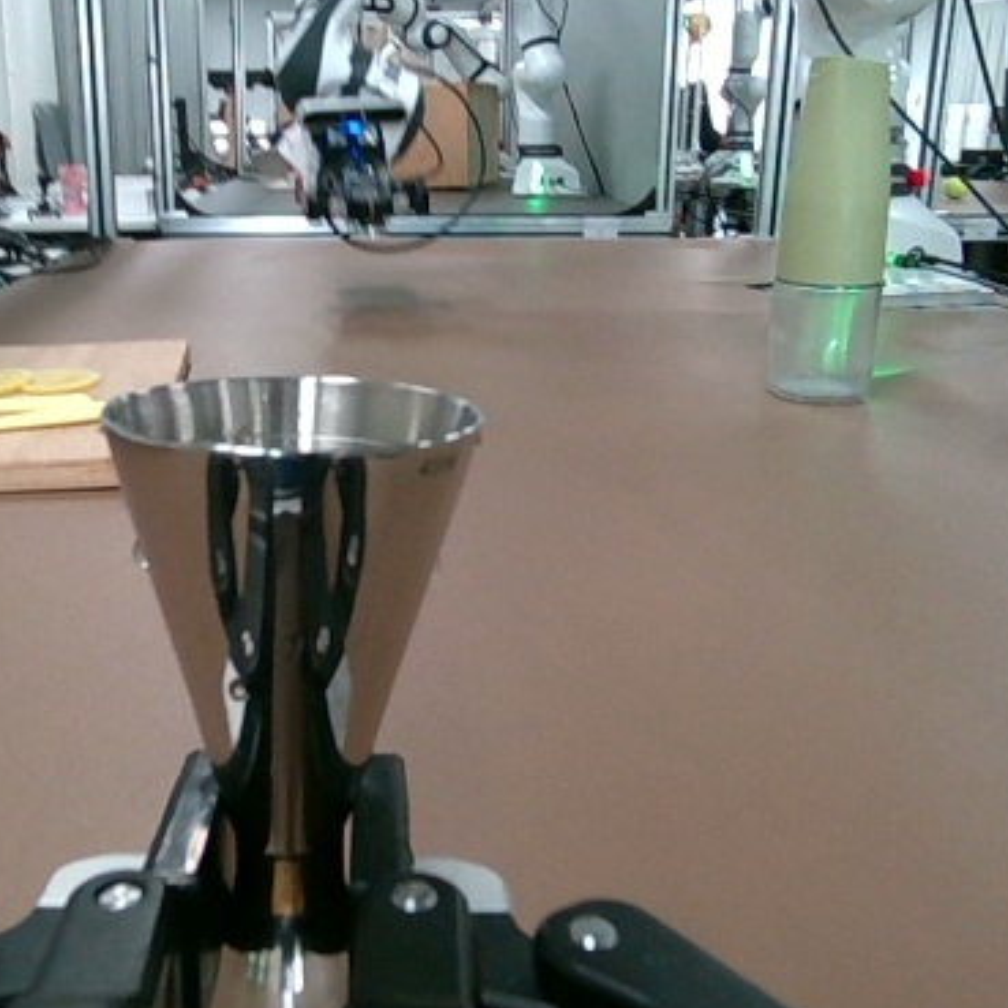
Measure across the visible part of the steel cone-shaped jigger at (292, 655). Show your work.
True span ≈ 7.3 cm
Endpoints: (292, 378), (292, 930)
Span in pixels = 930 - 378 = 552 px
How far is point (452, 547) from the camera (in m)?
0.490
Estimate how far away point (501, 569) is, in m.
0.465
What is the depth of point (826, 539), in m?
0.500
